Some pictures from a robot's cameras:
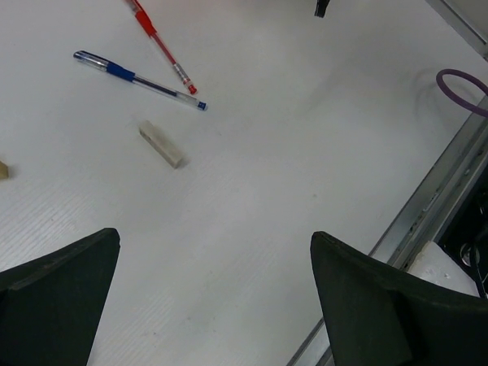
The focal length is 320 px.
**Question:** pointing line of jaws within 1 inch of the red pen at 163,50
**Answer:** no

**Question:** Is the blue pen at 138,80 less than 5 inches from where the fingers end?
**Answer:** no

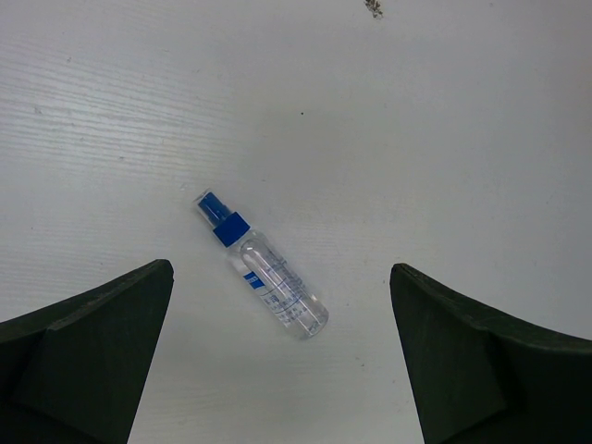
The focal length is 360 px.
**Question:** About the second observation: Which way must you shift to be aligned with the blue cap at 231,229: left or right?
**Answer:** left

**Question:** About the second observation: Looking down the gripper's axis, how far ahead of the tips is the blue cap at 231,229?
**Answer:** around 3.1 inches

